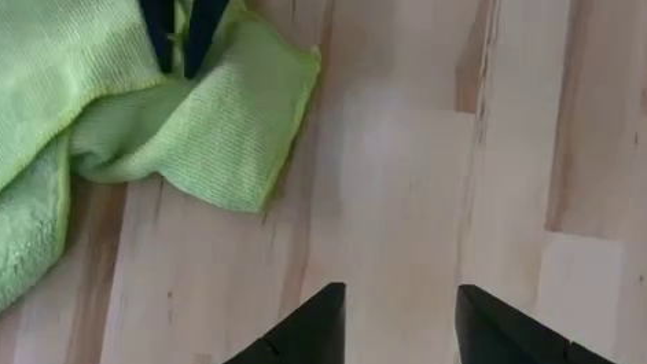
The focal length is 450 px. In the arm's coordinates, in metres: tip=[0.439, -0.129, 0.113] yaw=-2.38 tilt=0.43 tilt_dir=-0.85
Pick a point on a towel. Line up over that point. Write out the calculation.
Towel: pixel (50, 128)
Where the gripper would land: (386, 287)
Error right in the picture ≈ -0.167 m
Error up in the picture ≈ 0.079 m
Picture right, in the arm's axes = (cos(yaw), sin(yaw)) = (cos(-2.38), sin(-2.38)) = (-0.724, -0.690)
Picture up, in the arm's axes = (-sin(yaw), cos(yaw)) = (0.690, -0.724)
Move = error right × picture right + error up × picture up = -0.167 × (-0.724, -0.690) + 0.079 × (0.690, -0.724) = (0.175, 0.058) m
New position = tip + move = (0.439, -0.129) + (0.175, 0.058) = (0.614, -0.071) m
Distance to move = √(0.175² + 0.058²) = 0.184 m
Lined up before moving (within 0.02 m)? 0.184 ≥ 0.02, so no
